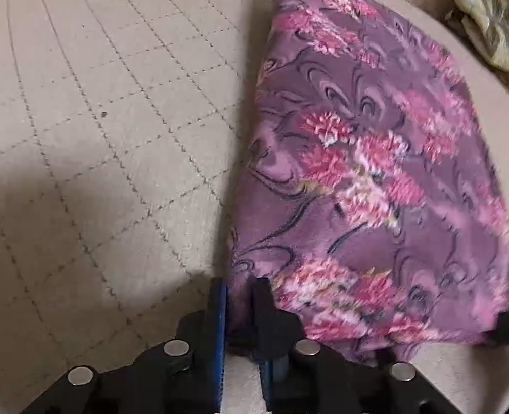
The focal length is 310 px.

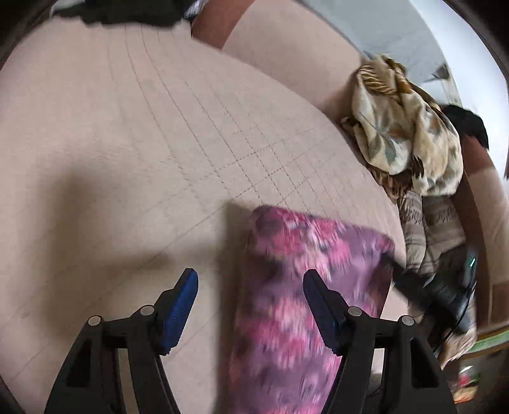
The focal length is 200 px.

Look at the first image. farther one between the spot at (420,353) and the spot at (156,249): spot at (420,353)
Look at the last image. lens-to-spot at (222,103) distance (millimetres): 241
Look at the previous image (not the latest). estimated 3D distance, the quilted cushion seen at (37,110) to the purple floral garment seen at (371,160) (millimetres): 188
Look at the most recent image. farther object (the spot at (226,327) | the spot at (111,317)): spot at (226,327)
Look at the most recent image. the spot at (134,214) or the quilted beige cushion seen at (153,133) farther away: quilted beige cushion seen at (153,133)
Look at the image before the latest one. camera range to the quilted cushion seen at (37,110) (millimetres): 142
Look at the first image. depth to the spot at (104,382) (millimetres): 63
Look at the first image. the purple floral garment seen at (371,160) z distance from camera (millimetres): 151
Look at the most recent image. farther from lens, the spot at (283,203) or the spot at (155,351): spot at (283,203)
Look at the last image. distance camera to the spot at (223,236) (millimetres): 179
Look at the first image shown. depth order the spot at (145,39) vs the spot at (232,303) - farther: spot at (145,39)
